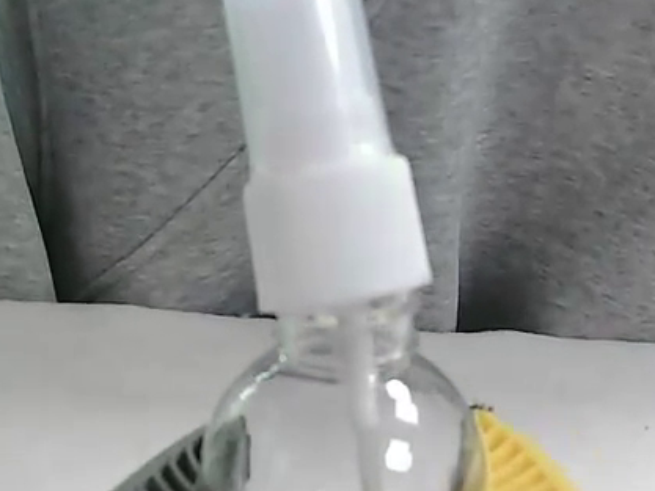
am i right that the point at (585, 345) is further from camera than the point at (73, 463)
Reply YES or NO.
YES
